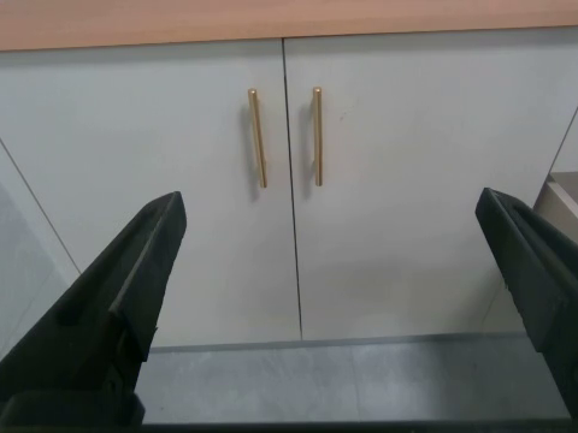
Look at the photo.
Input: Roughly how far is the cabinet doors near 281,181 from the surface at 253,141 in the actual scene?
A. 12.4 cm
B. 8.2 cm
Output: B. 8.2 cm
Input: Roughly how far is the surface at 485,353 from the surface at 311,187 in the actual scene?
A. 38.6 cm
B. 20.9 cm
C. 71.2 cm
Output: C. 71.2 cm
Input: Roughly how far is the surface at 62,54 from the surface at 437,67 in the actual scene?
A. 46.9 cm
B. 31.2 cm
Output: A. 46.9 cm
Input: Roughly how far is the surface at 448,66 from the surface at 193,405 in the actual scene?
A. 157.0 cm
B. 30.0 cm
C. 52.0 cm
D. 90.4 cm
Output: D. 90.4 cm
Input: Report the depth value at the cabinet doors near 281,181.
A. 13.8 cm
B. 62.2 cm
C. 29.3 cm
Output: B. 62.2 cm
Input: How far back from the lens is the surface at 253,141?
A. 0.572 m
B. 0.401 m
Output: A. 0.572 m
